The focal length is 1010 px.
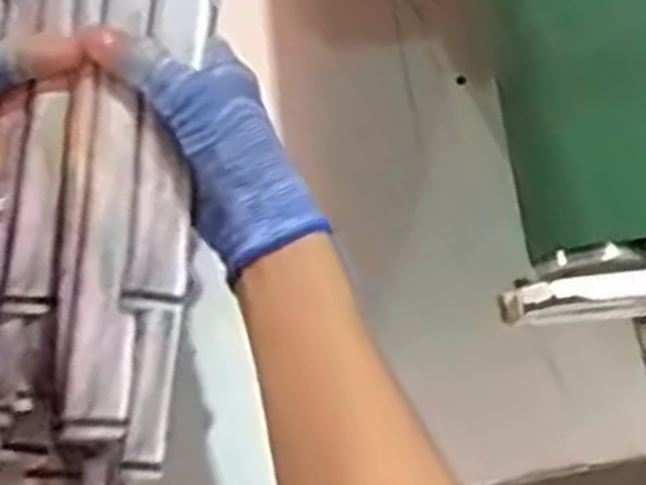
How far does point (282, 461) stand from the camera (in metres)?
0.40

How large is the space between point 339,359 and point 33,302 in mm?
140

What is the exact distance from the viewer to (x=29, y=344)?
453mm

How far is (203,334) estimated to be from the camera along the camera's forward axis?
76.4cm

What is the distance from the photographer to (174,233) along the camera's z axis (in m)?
0.45

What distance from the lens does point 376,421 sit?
394 mm

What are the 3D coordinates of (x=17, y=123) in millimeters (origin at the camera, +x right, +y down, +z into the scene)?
(-138, -54, 454)

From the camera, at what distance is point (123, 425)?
1.432 feet

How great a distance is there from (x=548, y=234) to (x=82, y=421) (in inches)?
8.11

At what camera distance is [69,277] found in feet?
1.45

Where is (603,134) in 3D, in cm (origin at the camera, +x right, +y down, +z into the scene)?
(11.8, -4.6, 42.1)

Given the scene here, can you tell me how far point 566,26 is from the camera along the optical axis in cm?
41.3

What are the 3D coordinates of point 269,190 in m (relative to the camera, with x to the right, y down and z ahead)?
(-0.023, -0.024, 0.444)

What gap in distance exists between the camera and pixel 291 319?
424 mm

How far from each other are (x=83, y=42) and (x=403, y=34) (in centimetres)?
22.1

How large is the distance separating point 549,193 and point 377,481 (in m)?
0.14

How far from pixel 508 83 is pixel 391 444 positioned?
0.15m
